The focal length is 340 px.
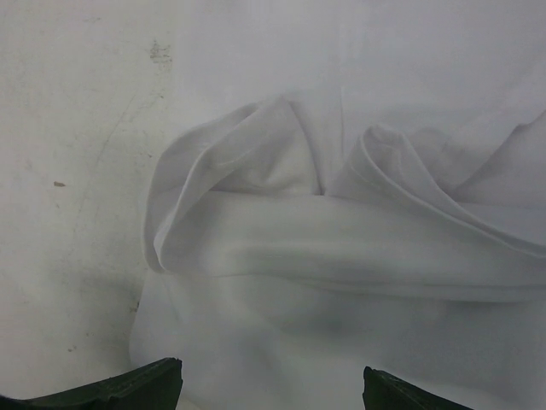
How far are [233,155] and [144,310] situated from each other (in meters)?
0.124

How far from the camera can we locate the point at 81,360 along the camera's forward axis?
0.254 meters

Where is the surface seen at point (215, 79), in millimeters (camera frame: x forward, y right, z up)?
(184, -31, 68)

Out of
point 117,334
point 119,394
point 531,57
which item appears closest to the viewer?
point 119,394

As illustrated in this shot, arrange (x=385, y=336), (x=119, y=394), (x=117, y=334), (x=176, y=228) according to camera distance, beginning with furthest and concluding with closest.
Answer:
1. (x=117, y=334)
2. (x=176, y=228)
3. (x=385, y=336)
4. (x=119, y=394)

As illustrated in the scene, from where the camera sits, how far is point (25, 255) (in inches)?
10.17

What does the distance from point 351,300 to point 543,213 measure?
95 mm

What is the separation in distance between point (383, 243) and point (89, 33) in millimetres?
215

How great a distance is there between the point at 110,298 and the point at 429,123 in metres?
0.228

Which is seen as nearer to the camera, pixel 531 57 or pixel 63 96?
pixel 531 57

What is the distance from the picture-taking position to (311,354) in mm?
189

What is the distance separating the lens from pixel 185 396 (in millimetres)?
226

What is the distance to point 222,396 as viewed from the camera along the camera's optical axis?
0.215 m

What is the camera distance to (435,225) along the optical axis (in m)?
0.158

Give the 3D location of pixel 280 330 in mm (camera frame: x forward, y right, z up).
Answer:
(194, 5, -73)

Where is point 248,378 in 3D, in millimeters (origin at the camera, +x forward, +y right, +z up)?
(206, -14, -108)

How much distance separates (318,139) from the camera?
171 mm

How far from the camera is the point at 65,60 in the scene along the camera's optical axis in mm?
217

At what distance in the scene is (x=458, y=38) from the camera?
14.4 centimetres

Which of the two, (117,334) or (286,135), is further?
(117,334)

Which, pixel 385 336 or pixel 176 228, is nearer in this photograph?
pixel 385 336

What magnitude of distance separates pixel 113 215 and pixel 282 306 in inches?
4.99

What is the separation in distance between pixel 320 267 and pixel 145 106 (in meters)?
0.140
